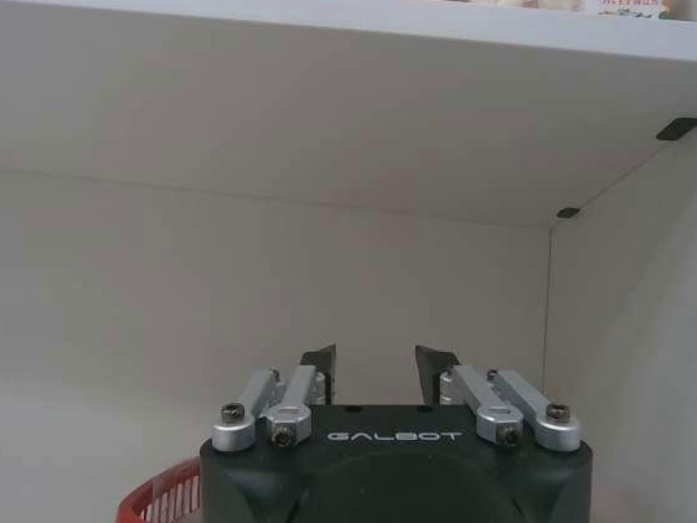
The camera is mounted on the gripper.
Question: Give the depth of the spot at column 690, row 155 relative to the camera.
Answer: Approximately 22 centimeters.

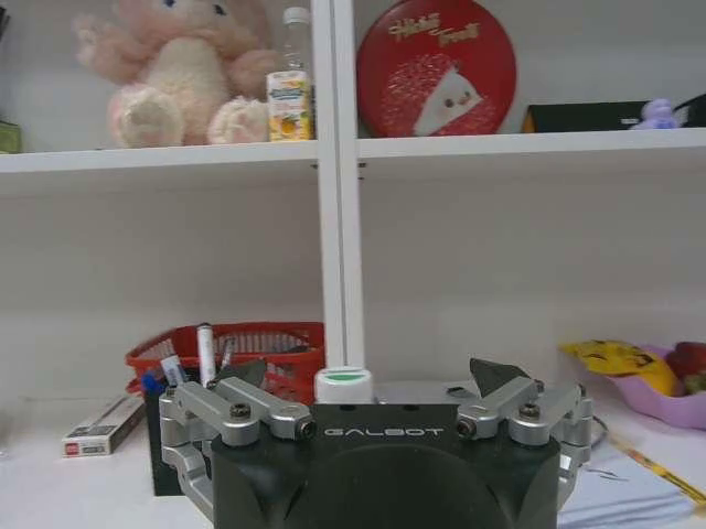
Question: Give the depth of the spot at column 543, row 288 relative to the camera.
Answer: Approximately 66 centimeters.

